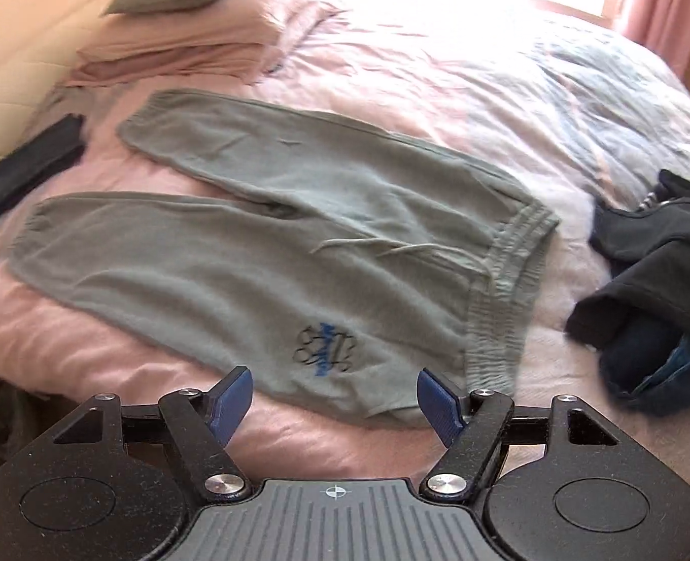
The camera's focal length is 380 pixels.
How far does the spot at pixel <98, 51> lie from the point of view of this shot?
Answer: 0.817 m
So how far is the spot at pixel <366, 287> from the spot at pixel <644, 318>?
Answer: 0.367 m
I need the actual distance from the spot at pixel <512, 506> to the spot at pixel <34, 359>, not the on-screen one.
Answer: 0.660 m
which one closer to camera, the spot at pixel <373, 522> or the spot at pixel <366, 287>?
Answer: the spot at pixel <373, 522>
Is the spot at pixel <116, 314> more remote from the camera than the spot at pixel <644, 318>?
Answer: yep
The spot at pixel <512, 506> vs the spot at pixel <34, 359>: is the first one farther from the camera?
Answer: nope
How far does the spot at pixel <373, 522> sit from the spot at pixel <98, 51>?
Answer: 1.315 m
